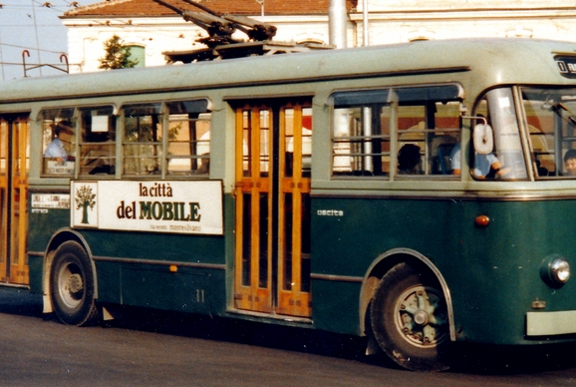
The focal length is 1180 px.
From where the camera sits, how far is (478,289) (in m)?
10.3

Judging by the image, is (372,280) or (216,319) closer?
(372,280)

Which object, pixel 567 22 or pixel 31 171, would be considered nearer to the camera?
pixel 31 171

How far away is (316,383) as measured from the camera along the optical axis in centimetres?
1052

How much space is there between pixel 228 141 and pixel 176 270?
5.54 feet

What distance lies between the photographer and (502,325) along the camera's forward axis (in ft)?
33.4

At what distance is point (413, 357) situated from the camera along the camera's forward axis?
10960 millimetres

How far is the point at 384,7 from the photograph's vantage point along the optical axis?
45.3 metres

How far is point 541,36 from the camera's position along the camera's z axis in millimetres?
44717

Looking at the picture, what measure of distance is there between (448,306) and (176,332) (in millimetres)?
4947

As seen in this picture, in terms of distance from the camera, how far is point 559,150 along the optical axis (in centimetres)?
1043

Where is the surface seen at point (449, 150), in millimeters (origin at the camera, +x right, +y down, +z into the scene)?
(1453, -389, 10569)

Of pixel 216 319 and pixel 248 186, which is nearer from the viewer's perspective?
pixel 248 186

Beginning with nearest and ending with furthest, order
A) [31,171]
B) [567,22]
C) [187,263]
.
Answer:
[187,263], [31,171], [567,22]

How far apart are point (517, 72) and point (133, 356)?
16.5ft

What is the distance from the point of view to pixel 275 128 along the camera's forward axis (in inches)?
487

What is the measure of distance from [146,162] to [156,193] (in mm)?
446

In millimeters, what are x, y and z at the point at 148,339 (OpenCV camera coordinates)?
(-1595, 1679, 13865)

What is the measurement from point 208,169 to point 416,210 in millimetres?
2985

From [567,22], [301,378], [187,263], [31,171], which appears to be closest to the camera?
[301,378]

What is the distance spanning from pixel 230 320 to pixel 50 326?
2.33 meters

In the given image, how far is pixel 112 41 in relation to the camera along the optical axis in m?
45.0

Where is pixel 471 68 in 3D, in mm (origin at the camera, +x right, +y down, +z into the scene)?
(1631, -1110, 10415)
